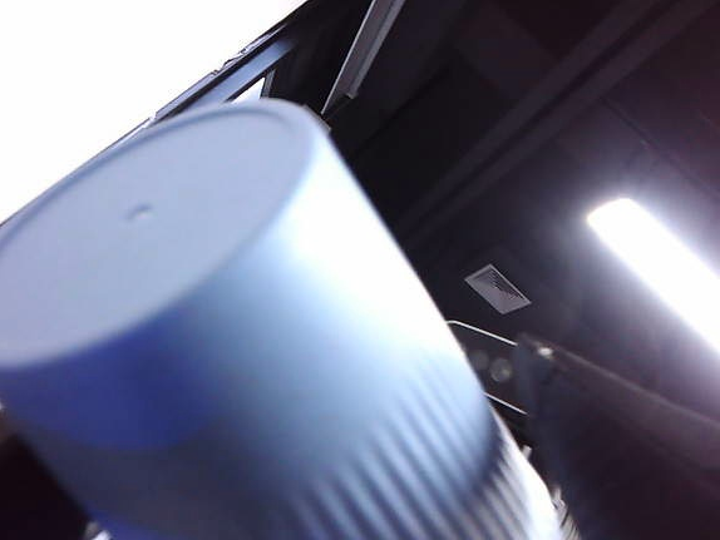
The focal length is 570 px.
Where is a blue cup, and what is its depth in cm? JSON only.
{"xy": [232, 353], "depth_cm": 6.8}
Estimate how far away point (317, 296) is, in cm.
7.2
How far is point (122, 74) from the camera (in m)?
1.217
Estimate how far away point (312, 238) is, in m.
0.072
